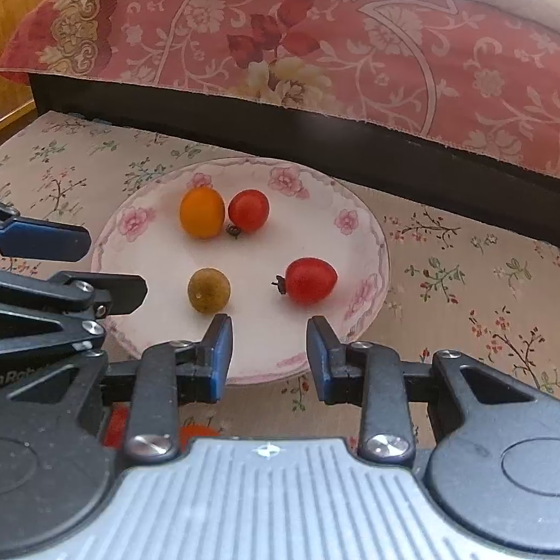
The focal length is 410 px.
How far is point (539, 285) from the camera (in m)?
0.25
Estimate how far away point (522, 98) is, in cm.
24.1
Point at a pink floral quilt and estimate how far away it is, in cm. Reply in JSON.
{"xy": [452, 70], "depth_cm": 26.0}
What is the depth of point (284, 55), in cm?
30.6
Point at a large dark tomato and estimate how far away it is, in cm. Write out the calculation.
Position in the image: (310, 279)
Edges: (289, 298), (327, 262)
Apparent span = √((327 − 289)² + (298 − 262)²) = 52 px
Actual span ≈ 3.0 cm
Distance = focal length × actual span ÷ apparent span = 410 × 3.0 ÷ 52 = 23.7 cm
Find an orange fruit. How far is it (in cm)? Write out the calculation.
Position in the image: (202, 208)
Edges: (202, 186), (202, 238)
Apparent span = 238 − 186 = 52 px
Actual span ≈ 3.6 cm
Distance = focal length × actual span ÷ apparent span = 410 × 3.6 ÷ 52 = 28.4 cm
